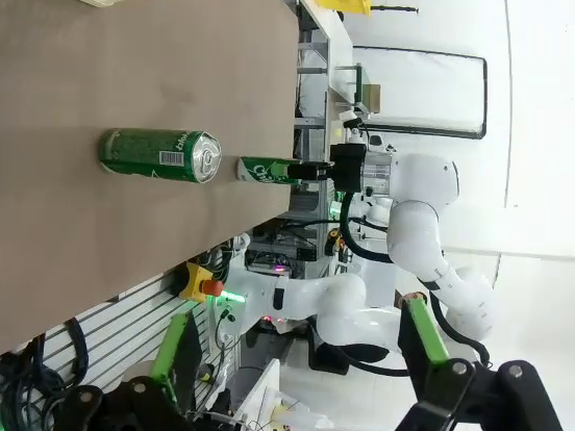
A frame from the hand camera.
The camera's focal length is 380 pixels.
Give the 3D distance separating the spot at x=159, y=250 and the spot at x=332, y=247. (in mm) 2337 millimetres
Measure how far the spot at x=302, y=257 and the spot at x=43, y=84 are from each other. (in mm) 2621 millimetres
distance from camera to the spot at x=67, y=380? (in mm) 499 millimetres
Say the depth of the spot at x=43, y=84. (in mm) 292 millimetres
